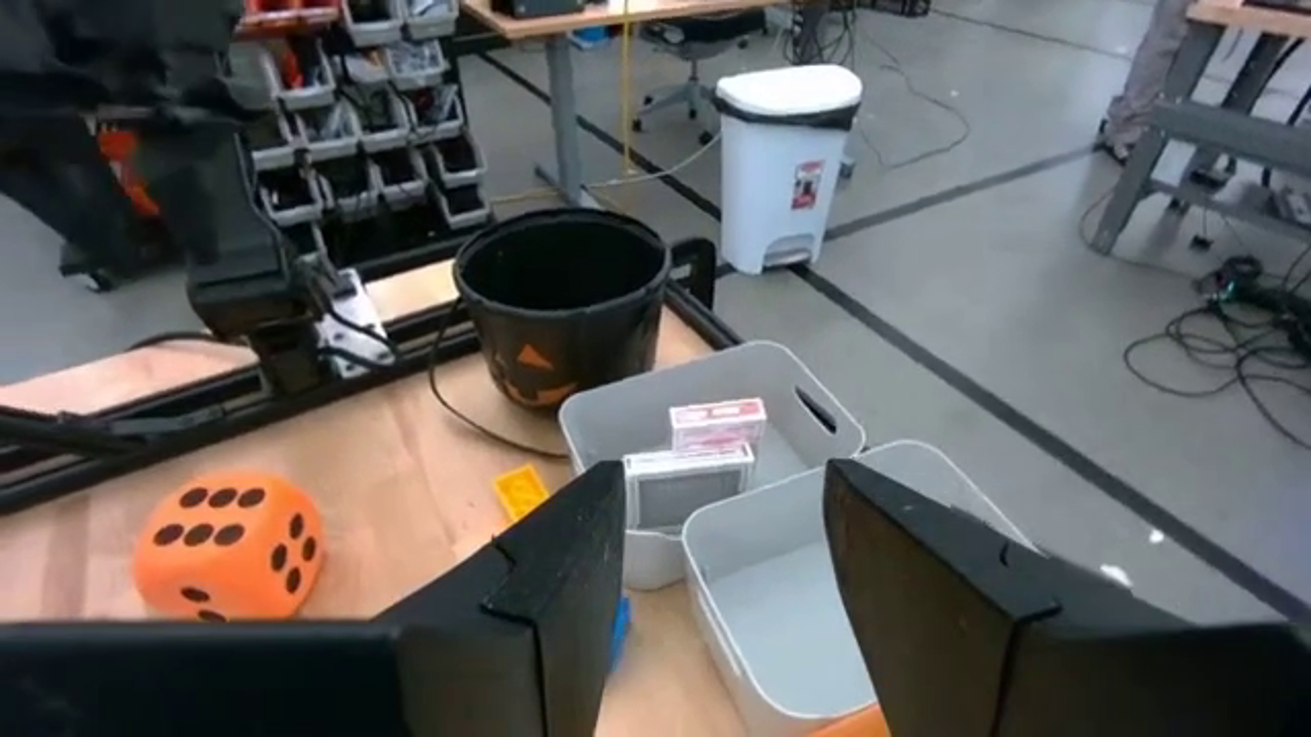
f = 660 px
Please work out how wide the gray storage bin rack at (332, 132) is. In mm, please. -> 169 mm
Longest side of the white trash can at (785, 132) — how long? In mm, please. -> 644 mm
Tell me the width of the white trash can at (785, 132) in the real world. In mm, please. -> 389 mm
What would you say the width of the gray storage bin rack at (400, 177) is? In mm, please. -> 166 mm
